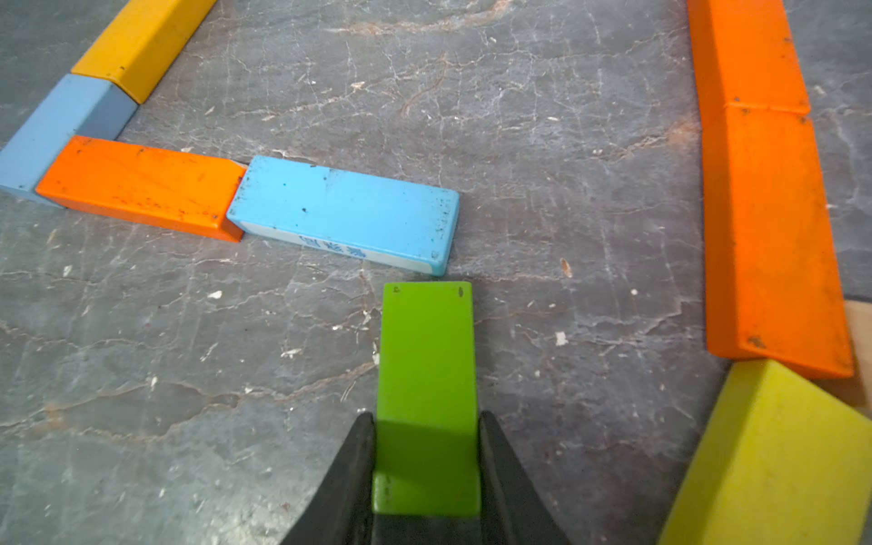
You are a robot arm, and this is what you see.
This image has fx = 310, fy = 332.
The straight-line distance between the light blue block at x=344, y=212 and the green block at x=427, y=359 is 2.3 inches.
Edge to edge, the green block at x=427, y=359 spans 1.1 inches.
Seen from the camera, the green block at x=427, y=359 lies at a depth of 3.7 inches.
